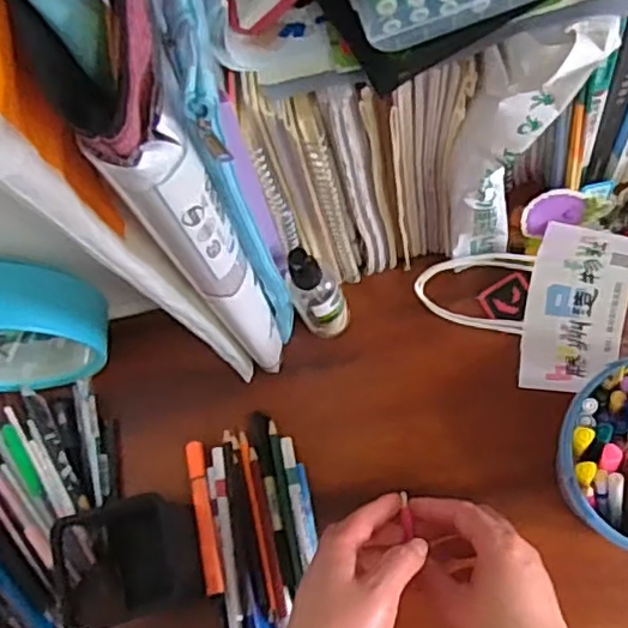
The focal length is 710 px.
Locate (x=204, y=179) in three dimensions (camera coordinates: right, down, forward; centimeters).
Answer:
(-4.8, -6.2, 35.3)

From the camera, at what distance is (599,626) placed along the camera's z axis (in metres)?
0.520

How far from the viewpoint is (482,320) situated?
60.5 cm

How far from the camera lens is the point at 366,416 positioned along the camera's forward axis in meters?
0.614

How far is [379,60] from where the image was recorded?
0.370 metres

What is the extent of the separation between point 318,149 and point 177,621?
1.244ft

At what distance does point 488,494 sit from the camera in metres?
0.565

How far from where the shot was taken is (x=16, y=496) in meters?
0.619

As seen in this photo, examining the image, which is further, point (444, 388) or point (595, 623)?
point (444, 388)

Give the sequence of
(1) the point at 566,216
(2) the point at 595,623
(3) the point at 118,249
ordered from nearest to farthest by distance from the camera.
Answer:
(3) the point at 118,249, (2) the point at 595,623, (1) the point at 566,216

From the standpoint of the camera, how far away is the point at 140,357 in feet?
2.143

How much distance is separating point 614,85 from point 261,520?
420mm

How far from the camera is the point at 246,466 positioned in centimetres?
59.3

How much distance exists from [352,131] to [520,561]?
0.895 feet

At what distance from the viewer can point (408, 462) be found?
0.594m

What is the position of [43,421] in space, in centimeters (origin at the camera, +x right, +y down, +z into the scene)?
(-21.7, 9.2, 64.3)

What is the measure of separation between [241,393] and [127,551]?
0.499 feet

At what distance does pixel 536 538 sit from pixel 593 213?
0.918 ft

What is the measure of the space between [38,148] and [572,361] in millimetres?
400

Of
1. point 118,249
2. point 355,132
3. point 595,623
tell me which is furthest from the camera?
point 595,623

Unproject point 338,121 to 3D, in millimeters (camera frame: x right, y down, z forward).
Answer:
(16, -105, 404)

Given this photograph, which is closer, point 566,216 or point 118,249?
point 118,249

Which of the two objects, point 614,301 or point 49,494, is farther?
point 49,494
